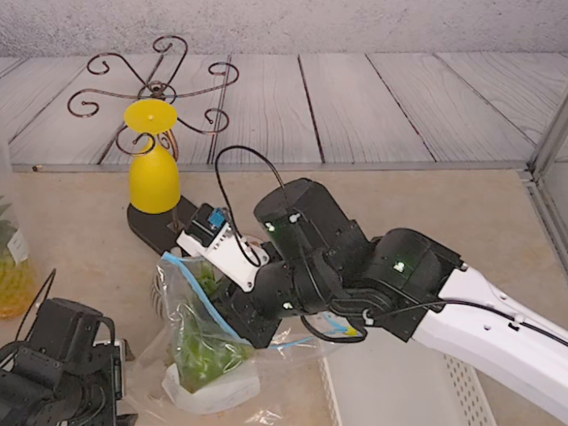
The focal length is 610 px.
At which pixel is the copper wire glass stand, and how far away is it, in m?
(159, 221), 1.118 m
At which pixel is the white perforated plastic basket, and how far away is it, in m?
(402, 415), 0.878 m
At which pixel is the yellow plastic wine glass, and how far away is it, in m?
(154, 174), 0.919 m
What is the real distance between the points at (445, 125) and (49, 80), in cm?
76.7
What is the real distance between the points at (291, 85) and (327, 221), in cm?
65.7
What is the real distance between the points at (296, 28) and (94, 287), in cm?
57.1
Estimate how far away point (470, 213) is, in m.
1.160
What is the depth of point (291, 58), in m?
1.087
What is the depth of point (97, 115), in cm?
85.5
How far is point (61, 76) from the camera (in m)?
1.110
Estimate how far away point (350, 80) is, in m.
1.119
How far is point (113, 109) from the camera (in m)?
0.866
